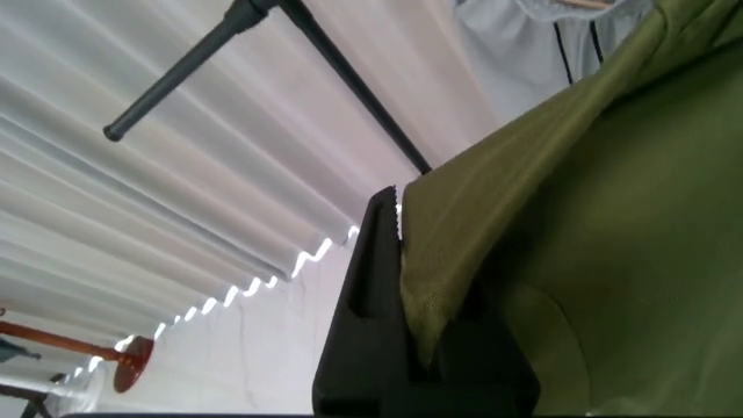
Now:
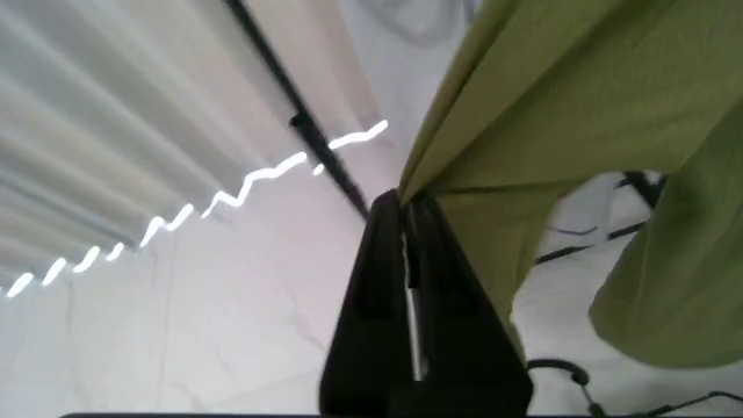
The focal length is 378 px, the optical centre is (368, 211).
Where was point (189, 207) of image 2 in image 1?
[328, 240]
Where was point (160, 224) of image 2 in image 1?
[306, 257]
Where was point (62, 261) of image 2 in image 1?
[234, 289]
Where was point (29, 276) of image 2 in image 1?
[213, 300]
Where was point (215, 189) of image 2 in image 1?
[349, 224]
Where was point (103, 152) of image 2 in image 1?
[263, 201]
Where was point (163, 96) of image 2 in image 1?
[305, 151]
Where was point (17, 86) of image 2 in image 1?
[207, 158]
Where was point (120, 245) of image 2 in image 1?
[276, 277]
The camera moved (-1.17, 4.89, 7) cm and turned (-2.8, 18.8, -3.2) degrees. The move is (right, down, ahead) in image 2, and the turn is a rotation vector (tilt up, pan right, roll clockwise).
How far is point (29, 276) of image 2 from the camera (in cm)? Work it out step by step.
Same point in image 1: (213, 300)
Lens distortion: small
With the camera's turn undone = (213, 300) rotated by (2.8, -18.8, 3.2) degrees = (36, 284)
Parallax in y = 284 - 276 = 8 px, too small to triangulate
Depth ~ 169.6 cm
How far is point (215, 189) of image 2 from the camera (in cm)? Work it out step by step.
Same point in image 1: (349, 224)
Lens distortion: small
With the camera's turn undone = (349, 224) rotated by (2.8, -18.8, 3.2) degrees = (218, 201)
Parallax in y = 201 - 189 = 12 px
Pixels from centre = 201 - 211 = -10 px
Depth = (focal length * move down - pixels from centre * move ahead) / parallax = (378 * 4.89 - (-10) * 7) / 12 = (1848.42 - (-70)) / 12 = 1918.42 / 12 = 159.9 cm
